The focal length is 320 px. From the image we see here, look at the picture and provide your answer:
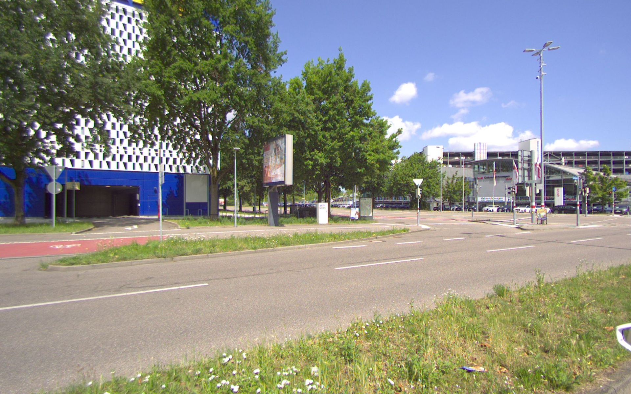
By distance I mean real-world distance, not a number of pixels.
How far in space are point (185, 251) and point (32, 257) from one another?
4.59 m

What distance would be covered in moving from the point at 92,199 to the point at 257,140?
80.4 ft

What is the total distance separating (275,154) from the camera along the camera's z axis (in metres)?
19.9

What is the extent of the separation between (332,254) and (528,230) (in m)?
13.9

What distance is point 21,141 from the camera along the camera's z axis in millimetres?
19637

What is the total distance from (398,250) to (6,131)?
23.8m

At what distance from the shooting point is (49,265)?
8.15 m

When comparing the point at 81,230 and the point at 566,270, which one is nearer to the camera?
the point at 566,270

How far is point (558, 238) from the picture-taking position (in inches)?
537

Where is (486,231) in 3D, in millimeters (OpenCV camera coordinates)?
(8978, 1653, 17203)

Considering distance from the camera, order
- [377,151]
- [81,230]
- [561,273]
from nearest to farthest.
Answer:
[561,273]
[81,230]
[377,151]

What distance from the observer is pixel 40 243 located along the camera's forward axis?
12.2m

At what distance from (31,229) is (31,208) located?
61.3 feet

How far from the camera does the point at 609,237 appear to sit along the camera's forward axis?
46.3 feet

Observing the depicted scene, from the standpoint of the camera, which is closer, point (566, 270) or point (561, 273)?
point (561, 273)

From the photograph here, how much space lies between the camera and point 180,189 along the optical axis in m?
36.2

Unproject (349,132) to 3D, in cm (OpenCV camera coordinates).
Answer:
(274, -557, 2781)

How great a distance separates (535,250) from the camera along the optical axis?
10.3m

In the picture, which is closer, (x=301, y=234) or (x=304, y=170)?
(x=301, y=234)

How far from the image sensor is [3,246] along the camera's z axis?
448 inches

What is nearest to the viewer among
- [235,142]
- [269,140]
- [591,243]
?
[591,243]

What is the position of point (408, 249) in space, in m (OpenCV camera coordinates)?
(2.95, 1.57, 10.55)

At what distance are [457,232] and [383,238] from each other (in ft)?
15.7
